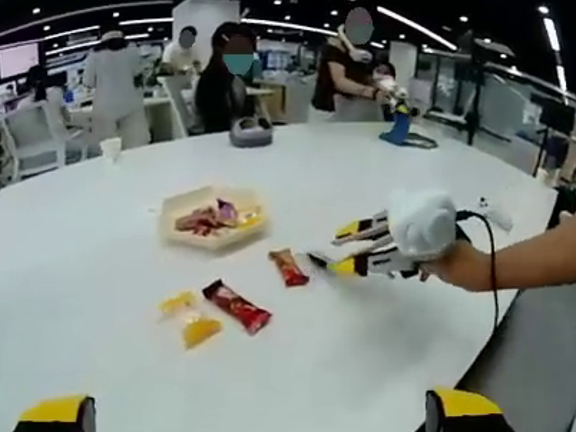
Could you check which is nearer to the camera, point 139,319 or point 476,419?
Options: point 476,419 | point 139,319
point 476,419
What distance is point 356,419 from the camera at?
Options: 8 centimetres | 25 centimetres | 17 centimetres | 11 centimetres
25 centimetres
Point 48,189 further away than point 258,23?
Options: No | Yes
No
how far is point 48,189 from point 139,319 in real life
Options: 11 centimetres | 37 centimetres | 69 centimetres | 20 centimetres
69 centimetres
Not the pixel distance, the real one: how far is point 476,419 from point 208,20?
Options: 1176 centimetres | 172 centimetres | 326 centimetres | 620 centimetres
620 centimetres
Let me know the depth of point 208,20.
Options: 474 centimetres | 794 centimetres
474 centimetres
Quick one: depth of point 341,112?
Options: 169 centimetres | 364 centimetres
169 centimetres
